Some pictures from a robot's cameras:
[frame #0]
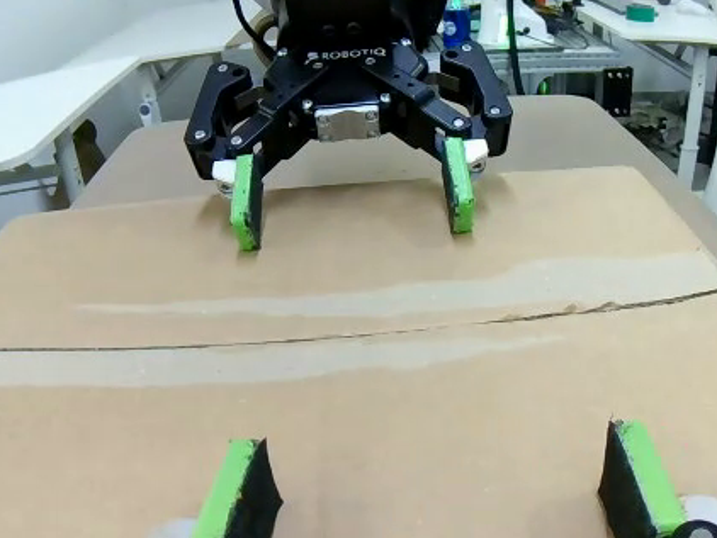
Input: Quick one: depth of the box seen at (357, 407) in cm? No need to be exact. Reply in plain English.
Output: I'd say 17 cm.
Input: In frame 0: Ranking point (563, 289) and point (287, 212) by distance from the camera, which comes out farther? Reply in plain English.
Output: Point (287, 212), I'd say.
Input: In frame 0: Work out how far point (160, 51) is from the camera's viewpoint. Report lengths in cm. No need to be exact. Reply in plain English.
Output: 149 cm, roughly.
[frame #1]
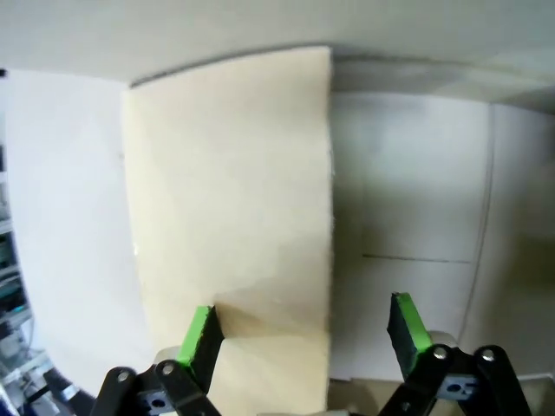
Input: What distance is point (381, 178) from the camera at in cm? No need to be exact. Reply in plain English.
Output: Approximately 22 cm.
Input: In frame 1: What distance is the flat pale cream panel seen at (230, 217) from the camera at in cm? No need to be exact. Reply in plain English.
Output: I'd estimate 15 cm.
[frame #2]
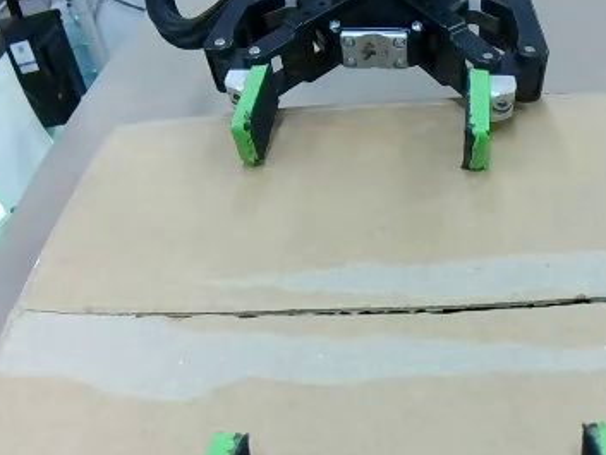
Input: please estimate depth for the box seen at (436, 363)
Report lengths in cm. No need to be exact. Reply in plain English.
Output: Looks like 17 cm.
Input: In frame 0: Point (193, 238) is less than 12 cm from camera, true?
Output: nope
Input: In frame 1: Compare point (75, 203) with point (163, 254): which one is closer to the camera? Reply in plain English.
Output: Point (163, 254) is nearer.
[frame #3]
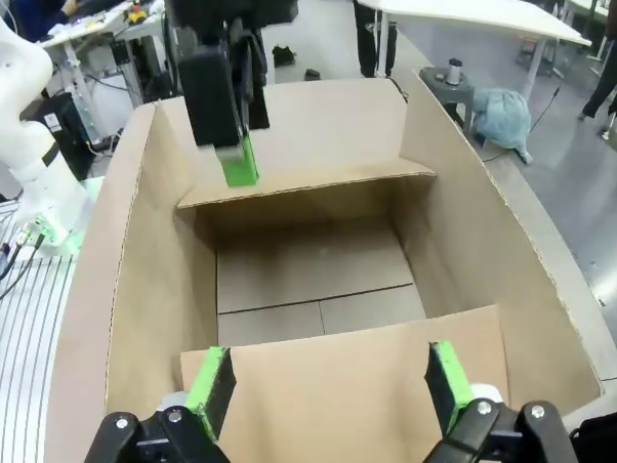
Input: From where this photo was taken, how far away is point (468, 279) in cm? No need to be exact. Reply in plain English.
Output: Estimated at 30 cm.
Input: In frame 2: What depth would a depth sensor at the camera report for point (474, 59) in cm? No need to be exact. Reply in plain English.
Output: 26 cm.
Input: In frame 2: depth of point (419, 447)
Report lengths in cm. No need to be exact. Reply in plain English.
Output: That's 15 cm.
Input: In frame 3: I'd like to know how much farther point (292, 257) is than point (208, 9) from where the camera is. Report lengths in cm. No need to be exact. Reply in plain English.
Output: That's about 29 cm.
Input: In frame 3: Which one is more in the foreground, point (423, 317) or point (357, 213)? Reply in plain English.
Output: Point (423, 317).
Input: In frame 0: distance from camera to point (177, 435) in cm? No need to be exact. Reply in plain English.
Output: Its depth is about 17 cm.
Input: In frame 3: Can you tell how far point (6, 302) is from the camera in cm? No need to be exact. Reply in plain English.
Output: 46 cm, roughly.
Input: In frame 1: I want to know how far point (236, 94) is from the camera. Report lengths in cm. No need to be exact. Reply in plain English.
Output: That's 14 cm.
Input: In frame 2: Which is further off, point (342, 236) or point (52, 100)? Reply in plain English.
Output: Point (52, 100), it's more distant.
